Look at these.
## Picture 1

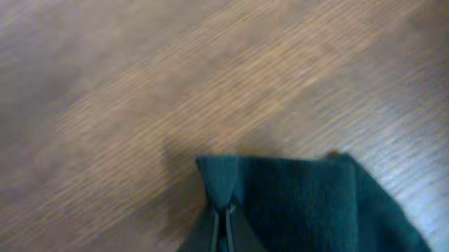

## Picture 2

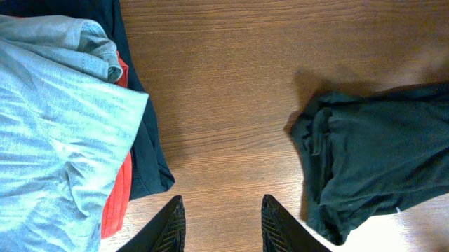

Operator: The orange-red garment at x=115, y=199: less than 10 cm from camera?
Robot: No
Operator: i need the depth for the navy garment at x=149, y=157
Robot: 28.9 cm
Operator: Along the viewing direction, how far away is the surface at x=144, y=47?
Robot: 30.6 cm
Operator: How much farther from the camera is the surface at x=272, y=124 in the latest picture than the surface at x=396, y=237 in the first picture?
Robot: 23.7 cm
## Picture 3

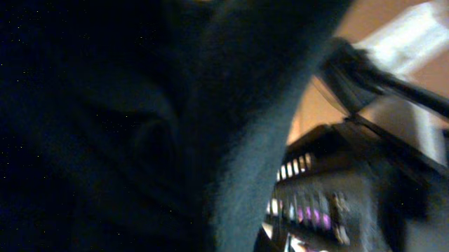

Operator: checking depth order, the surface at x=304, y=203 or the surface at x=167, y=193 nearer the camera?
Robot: The surface at x=167, y=193
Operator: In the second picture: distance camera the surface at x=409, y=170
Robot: 35.2 cm
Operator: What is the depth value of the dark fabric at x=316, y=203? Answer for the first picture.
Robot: 9.8 cm
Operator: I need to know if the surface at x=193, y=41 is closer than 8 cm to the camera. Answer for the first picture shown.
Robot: No
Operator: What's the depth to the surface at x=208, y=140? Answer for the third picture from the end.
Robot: 10.8 cm
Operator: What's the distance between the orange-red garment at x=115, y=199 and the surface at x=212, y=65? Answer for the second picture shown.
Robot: 20.9 cm
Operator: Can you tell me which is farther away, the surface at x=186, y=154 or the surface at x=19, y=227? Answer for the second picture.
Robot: The surface at x=186, y=154
